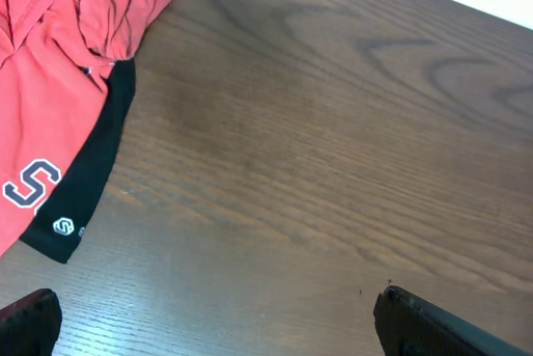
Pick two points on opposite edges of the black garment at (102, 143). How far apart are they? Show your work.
True size ≈ 19.3 cm
Edges: (43, 252), (135, 83)
Apparent size = √((135 − 43)² + (252 − 83)²) = 192 px
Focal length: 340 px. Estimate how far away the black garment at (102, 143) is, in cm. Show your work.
Depth = focal length × true size / apparent size = 340 × 19.3 / 192 = 34.2 cm
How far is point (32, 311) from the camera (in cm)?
8.1
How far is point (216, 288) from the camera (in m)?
0.354
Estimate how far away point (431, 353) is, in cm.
7.2
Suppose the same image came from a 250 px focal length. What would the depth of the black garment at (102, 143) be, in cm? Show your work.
Depth = focal length × true size / apparent size = 250 × 19.3 / 192 = 25.1 cm
